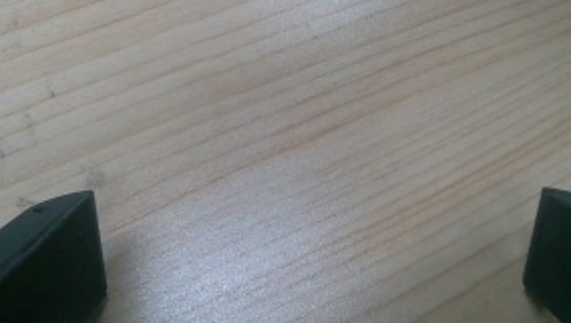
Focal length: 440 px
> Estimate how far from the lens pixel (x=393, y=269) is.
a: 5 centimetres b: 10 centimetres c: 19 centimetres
b
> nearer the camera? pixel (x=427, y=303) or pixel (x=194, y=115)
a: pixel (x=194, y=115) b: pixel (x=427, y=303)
b
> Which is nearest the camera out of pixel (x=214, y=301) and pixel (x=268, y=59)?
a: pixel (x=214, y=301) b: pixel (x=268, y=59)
a
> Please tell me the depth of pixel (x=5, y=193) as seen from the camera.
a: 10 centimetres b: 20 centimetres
a
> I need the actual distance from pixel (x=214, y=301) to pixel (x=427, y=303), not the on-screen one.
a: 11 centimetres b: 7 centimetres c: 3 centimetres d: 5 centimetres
d
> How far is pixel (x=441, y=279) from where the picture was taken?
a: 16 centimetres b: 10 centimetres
b
